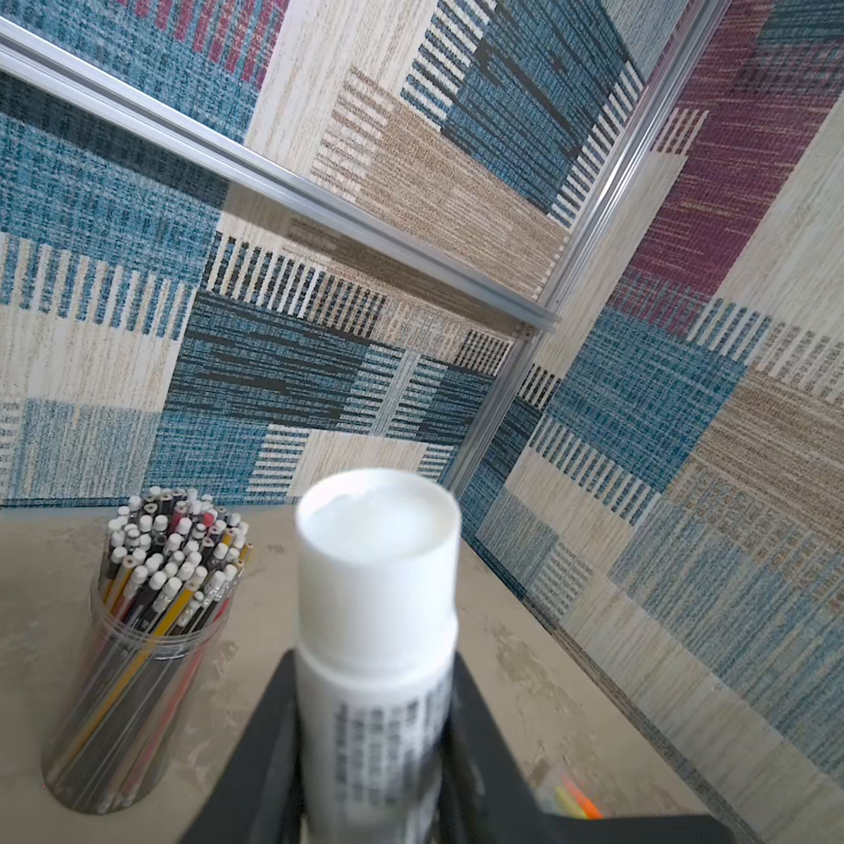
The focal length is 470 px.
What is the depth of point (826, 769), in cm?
52.1
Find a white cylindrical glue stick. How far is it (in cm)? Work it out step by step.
Pixel: (378, 520)
Edge pixels: (296, 655), (453, 656)
Span in the image = √((453 − 296)² + (656 − 655)²) = 157 px
True span ≈ 2.3 cm
Distance = focal length × true span ÷ span in the image = 470 × 2.3 ÷ 157 = 6.9 cm
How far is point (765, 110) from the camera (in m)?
0.62
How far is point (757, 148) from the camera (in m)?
0.62
